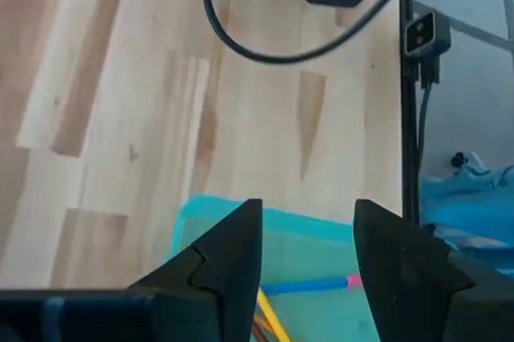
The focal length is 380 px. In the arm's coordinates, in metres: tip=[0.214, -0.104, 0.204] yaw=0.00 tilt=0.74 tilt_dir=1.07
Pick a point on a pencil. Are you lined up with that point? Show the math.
Pencil: pixel (281, 335)
Spot straight below the gripper: (184, 246)
Offset right in the image: about 0.083 m
Offset up in the image: about -0.070 m
Image right, in the arm's axes = (cos(yaw), sin(yaw)) = (cos(0.00), sin(0.00)) = (1.000, 0.000)
Image up, in the arm's axes = (-sin(yaw), cos(yaw)) = (0.000, 1.000)
Move = offset right * image right + offset up * image up = 0.083 * (1.000, 0.000) + (-0.070) * (0.000, 1.000) = (0.083, -0.070) m
Goal = tip + move = (0.214, -0.104) + (0.083, -0.070) = (0.297, -0.174) m
Distance to move = sqrt(0.083^2 + (-0.070)^2) = 0.109 m
Lined up (within 0.02 m)? 0.109 >= 0.02, so no
